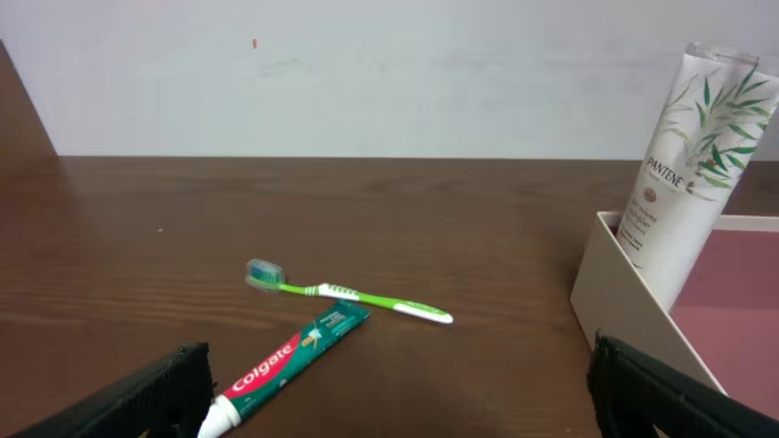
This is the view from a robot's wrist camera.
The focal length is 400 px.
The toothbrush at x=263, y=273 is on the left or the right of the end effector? left
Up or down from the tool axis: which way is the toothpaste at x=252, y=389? down
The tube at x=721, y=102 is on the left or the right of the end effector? right
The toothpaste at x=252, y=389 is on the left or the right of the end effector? left
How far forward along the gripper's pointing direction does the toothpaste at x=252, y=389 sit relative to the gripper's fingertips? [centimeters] 11 cm
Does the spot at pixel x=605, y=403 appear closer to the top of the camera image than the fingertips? no
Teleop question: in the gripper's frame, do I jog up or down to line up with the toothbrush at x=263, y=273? down
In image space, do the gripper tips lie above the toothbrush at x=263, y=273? no
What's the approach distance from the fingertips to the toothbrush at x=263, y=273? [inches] 9 in
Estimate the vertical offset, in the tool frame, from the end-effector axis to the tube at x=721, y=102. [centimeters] up by 4 cm
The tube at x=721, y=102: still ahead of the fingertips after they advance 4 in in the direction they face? yes
